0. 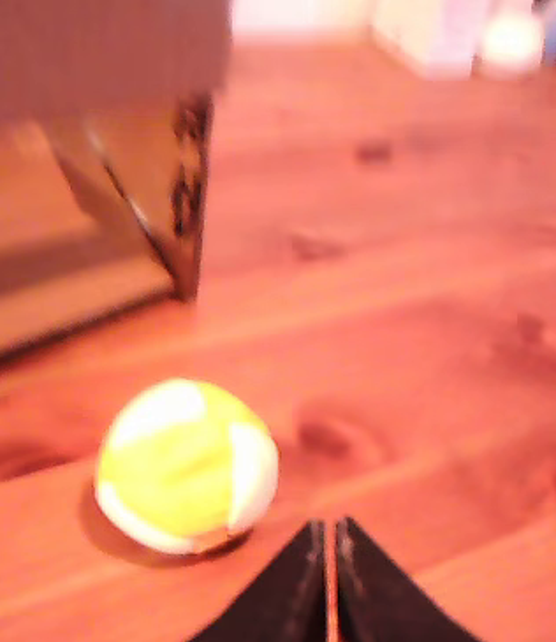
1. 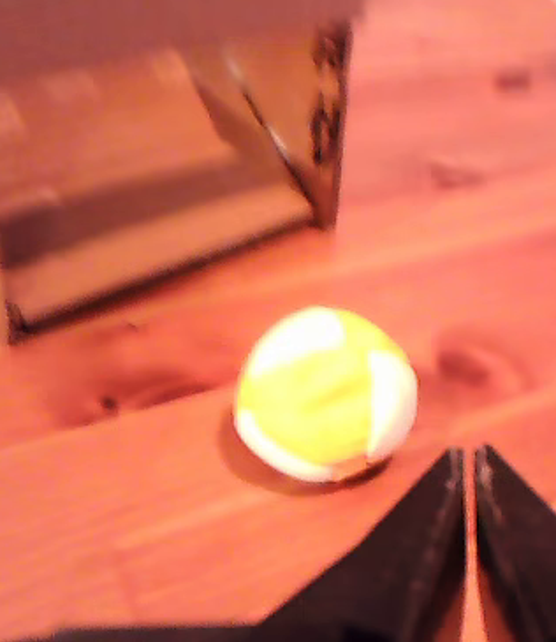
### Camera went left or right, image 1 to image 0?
Right.

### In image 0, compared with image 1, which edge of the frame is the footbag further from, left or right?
Right.

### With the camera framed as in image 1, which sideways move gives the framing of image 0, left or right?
Right.

